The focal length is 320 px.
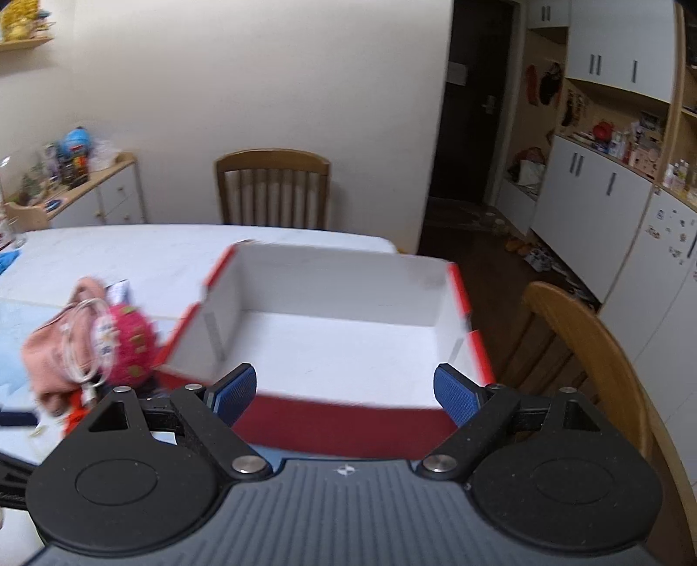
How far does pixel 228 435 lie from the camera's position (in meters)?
0.07

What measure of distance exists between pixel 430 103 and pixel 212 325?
3.756ft

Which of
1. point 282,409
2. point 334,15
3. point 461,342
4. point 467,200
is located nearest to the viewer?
point 282,409

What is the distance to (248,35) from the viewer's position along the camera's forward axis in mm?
869

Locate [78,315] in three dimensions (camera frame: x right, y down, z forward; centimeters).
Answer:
(-35.0, 3.4, 30.8)

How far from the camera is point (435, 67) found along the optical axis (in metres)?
0.98

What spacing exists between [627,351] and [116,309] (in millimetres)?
2063

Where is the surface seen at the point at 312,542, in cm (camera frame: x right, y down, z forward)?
(-0.6, 3.7, 3.6)

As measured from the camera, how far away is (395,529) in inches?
1.53

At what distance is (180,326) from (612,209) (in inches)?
80.82

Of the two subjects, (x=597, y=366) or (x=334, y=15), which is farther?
(x=334, y=15)

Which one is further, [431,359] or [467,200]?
[467,200]

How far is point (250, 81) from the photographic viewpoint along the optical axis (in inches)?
38.85

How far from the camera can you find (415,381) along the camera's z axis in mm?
366

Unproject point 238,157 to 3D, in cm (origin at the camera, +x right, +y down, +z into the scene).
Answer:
(-41.8, -48.8, 108.9)

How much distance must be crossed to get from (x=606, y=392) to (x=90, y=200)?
4.826 ft

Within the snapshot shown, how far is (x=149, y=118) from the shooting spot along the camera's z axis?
100.8 cm

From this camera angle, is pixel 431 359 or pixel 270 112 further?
pixel 270 112

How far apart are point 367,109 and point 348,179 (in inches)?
11.68

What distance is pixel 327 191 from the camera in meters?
1.15

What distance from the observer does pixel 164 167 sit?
1.15 meters

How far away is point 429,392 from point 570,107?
2.46 m

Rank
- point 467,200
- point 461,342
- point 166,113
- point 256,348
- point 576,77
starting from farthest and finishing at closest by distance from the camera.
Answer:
point 467,200
point 576,77
point 166,113
point 256,348
point 461,342
